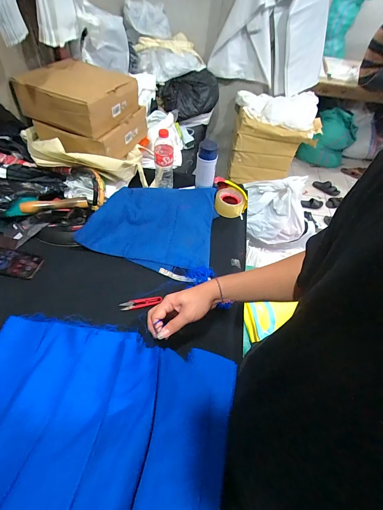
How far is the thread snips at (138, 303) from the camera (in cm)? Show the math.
Edge pixels: (119, 307), (162, 299)
Actual span: about 10.9 cm
Span in pixels = sqrt((162 - 119)^2 + (307 - 299)^2) = 44 px
Focal length: about 270 px
Distance = focal length * actual span / span in pixels = 270 * 10.9 / 44 = 66.9 cm
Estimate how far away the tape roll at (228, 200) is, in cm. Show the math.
Edge pixels: (214, 203), (246, 203)
Actual span: about 11.1 cm
Span in pixels = 246 - 214 = 32 px
Distance = focal length * actual span / span in pixels = 270 * 11.1 / 32 = 93.7 cm
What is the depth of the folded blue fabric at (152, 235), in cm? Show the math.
Edge pixels: (75, 233), (211, 235)
Actual span: about 42.4 cm
Span in pixels = sqrt((211 - 75)^2 + (235 - 233)^2) = 136 px
Distance = focal length * actual span / span in pixels = 270 * 42.4 / 136 = 84.2 cm
